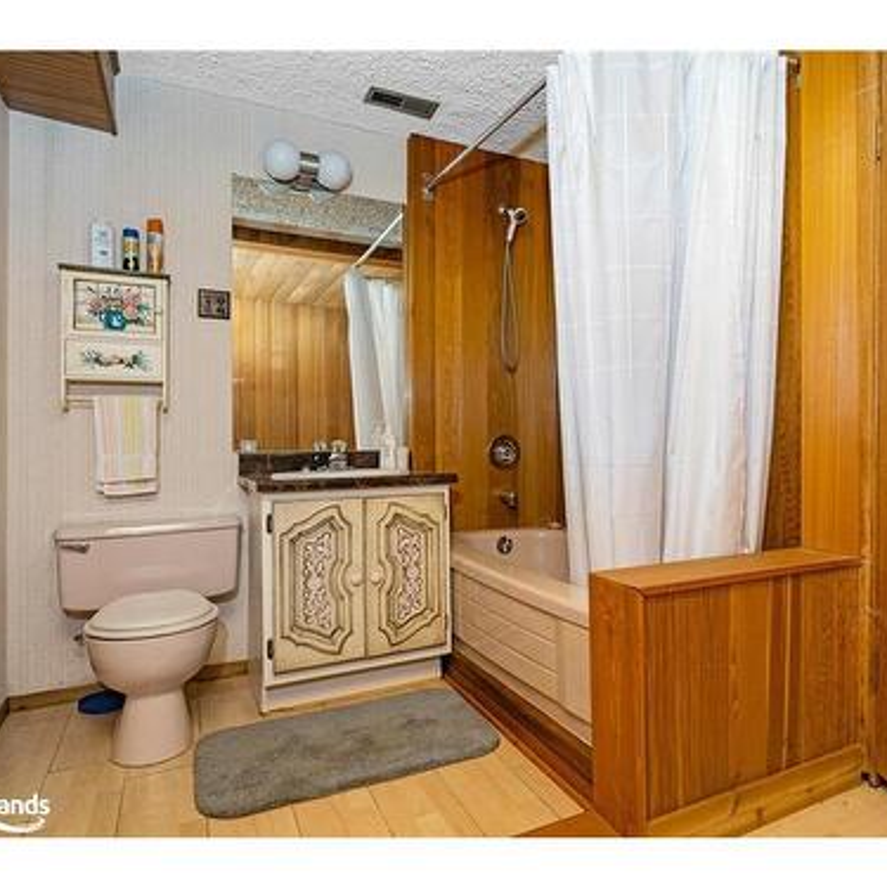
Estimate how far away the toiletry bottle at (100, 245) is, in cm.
215.0
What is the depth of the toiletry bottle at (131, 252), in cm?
218.6
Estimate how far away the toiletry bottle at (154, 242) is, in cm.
221.9
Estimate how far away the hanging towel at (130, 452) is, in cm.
215.6
